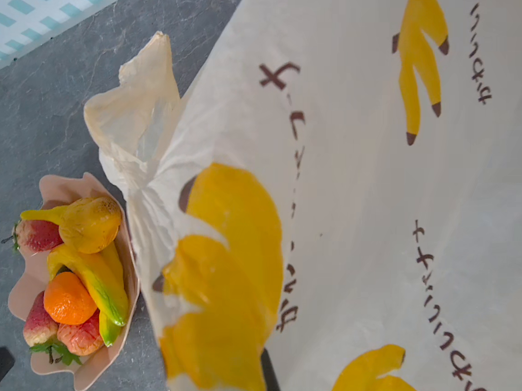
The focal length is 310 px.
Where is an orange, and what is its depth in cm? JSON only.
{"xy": [68, 304], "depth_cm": 35.8}
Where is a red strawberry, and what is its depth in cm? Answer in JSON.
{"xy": [41, 328], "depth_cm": 38.5}
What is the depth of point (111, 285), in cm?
36.8
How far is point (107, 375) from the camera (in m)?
0.437
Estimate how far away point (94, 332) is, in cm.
37.8
